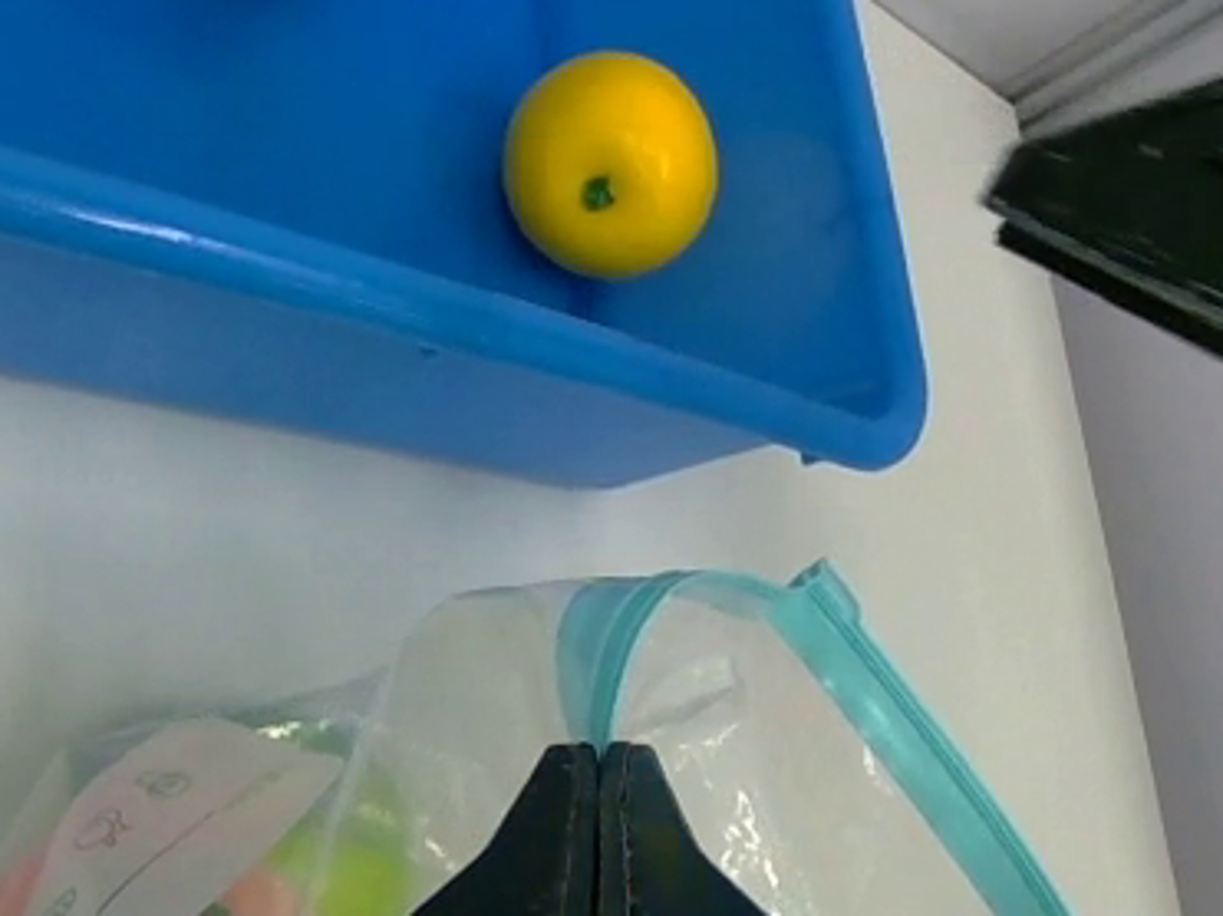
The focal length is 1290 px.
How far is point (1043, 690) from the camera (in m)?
0.689
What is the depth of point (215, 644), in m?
0.372
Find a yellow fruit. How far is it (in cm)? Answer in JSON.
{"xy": [614, 159], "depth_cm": 44.2}
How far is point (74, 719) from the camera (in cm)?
33.8
